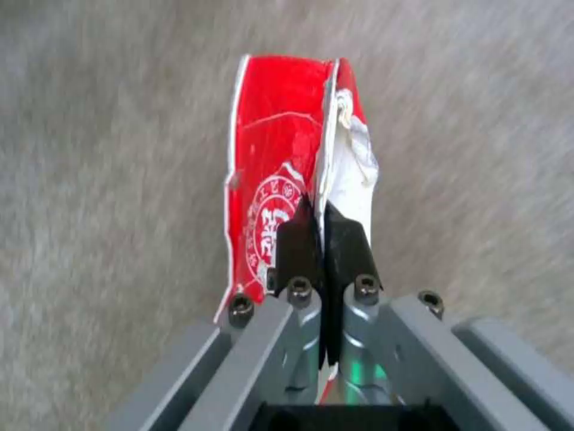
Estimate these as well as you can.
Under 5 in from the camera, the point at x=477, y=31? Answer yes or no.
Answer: No.
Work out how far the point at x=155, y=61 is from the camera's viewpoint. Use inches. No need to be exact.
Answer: 9 in.
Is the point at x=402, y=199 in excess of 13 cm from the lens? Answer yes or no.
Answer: Yes.
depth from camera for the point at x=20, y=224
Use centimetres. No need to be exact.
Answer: 20 cm.
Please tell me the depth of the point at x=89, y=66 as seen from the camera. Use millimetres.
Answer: 232 mm.
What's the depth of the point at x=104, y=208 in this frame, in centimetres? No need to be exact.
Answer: 21 cm.
